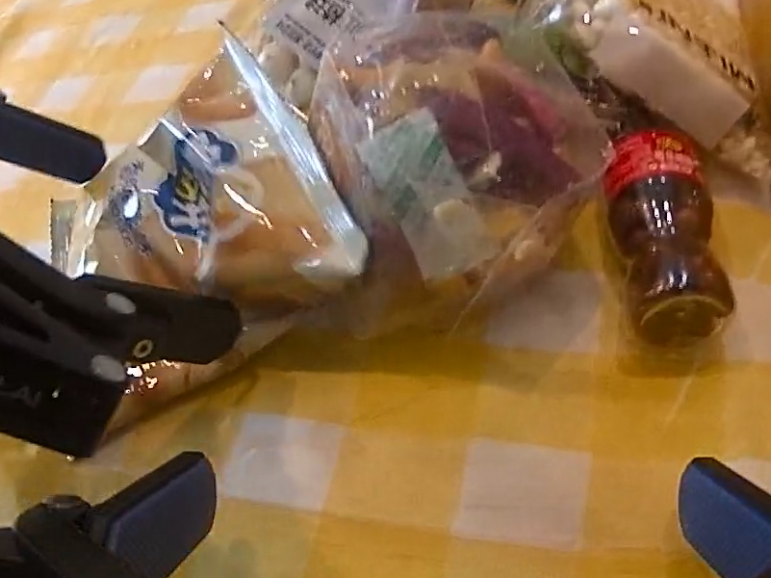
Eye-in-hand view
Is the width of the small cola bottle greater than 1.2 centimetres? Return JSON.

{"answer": true}

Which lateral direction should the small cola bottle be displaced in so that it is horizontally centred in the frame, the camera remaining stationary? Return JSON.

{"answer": "left"}

